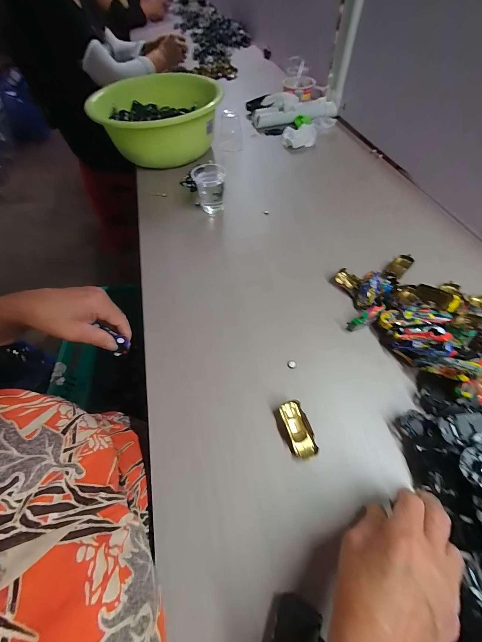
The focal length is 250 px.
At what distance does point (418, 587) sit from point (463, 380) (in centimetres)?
22.5

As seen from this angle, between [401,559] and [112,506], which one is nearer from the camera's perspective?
[401,559]

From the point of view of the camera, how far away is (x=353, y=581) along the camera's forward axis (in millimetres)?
182

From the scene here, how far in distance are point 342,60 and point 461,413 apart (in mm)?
887

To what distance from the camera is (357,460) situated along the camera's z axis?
288 millimetres

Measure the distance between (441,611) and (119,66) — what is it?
4.446 feet

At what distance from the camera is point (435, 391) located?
30.8cm

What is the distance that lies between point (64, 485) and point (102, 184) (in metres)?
1.496

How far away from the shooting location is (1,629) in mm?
126

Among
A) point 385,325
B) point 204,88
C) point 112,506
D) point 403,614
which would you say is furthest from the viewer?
point 204,88

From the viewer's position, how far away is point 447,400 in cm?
29.6

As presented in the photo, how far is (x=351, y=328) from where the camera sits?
0.362 m

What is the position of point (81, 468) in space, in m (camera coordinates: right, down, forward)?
(-0.139, 0.130, 0.216)

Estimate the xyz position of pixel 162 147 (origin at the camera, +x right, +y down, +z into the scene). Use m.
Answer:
(-0.175, -0.389, 0.553)

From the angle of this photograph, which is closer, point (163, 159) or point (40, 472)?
point (40, 472)

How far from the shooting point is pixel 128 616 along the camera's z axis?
0.167m

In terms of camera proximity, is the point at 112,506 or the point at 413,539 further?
the point at 112,506

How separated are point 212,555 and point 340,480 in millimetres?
156

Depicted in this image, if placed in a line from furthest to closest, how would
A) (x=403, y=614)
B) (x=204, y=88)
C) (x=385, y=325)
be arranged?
(x=204, y=88), (x=385, y=325), (x=403, y=614)

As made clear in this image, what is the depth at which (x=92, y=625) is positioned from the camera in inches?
5.92

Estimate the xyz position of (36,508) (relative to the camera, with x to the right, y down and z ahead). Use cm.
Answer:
(-14.3, 13.2, 17.3)

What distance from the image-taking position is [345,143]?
0.612m

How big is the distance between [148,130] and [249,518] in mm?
677
